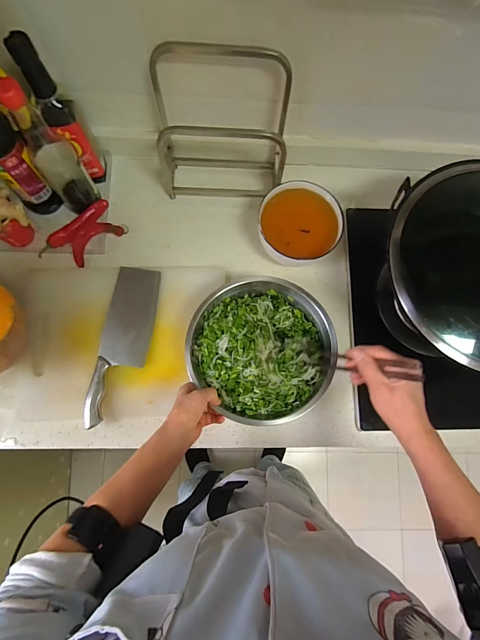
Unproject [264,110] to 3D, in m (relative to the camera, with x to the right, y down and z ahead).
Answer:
(0.047, -0.382, 0.643)

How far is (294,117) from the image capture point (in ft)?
2.22

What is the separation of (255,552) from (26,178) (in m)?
0.68

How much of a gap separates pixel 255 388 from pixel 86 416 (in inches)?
11.61

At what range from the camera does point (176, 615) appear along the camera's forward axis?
0.19 metres

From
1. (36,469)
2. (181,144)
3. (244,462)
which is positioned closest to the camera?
(181,144)

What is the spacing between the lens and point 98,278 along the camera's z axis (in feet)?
2.10

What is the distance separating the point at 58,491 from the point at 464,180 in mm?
1308

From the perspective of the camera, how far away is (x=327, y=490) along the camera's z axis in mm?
1303

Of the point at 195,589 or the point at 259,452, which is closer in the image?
the point at 195,589

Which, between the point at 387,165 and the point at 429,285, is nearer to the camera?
the point at 429,285

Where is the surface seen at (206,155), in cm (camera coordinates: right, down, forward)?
(-6.8, -33.5, 71.5)

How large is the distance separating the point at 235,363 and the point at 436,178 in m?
0.44

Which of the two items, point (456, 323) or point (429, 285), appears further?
point (429, 285)

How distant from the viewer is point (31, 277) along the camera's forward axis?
63.8cm

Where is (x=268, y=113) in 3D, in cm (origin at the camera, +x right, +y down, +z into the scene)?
(5.5, -37.9, 64.6)

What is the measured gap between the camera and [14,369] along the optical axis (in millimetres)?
594

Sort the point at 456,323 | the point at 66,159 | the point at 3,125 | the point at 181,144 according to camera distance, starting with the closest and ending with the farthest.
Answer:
1. the point at 456,323
2. the point at 3,125
3. the point at 66,159
4. the point at 181,144

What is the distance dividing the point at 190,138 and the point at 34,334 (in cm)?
47.9

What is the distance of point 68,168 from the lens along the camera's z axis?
600 mm

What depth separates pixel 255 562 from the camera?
23.0 centimetres

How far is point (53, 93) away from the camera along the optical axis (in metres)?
0.55

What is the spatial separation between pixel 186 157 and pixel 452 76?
60.0cm
